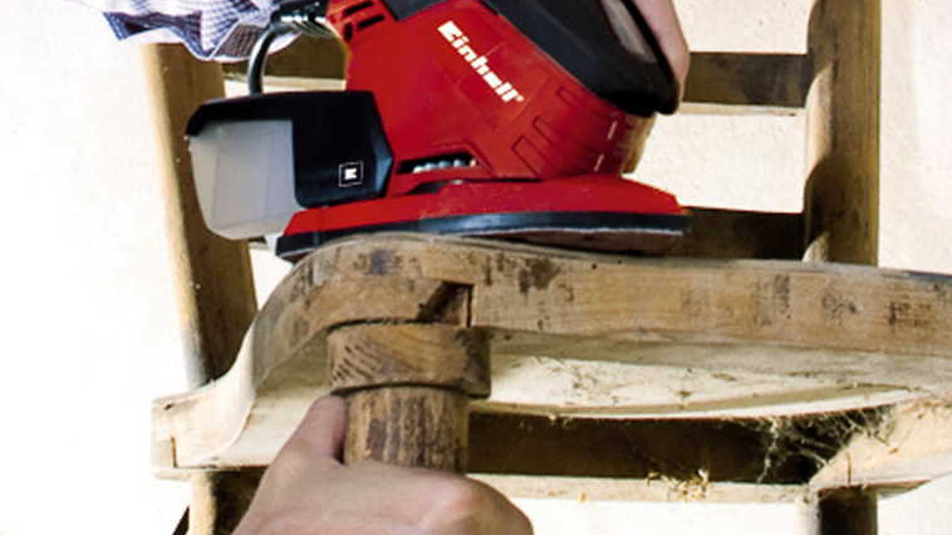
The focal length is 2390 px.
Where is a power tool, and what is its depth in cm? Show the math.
Position in the image: (452, 113)
Edges: (191, 148), (677, 87)
Apparent size = √((677 - 191)² + (148 - 87)²) = 490 px
Actual size ≈ 20.2 cm
Distance from the camera = focal length · actual size / apparent size = 2390 · 20.2 / 490 = 98.5 cm
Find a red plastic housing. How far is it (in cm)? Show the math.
Position in the image: (476, 96)
Edges: (327, 18), (633, 165)
Apparent size = √((633 - 327)² + (165 - 18)²) = 339 px
Actual size ≈ 13.9 cm
Distance from the camera = focal length · actual size / apparent size = 2390 · 13.9 / 339 = 98.0 cm
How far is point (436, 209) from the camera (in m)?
0.963
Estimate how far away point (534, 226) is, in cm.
94.4
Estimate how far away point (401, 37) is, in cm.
99.3
